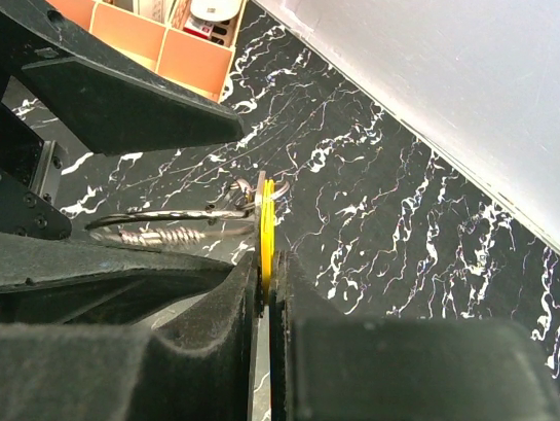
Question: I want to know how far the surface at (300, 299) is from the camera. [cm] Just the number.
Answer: 9.4

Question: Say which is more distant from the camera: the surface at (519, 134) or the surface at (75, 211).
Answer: surface at (519, 134)

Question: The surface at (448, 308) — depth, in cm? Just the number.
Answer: 56.5

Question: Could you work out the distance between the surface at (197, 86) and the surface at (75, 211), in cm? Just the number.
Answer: 23.5

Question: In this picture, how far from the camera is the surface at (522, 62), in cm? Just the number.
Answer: 55.4

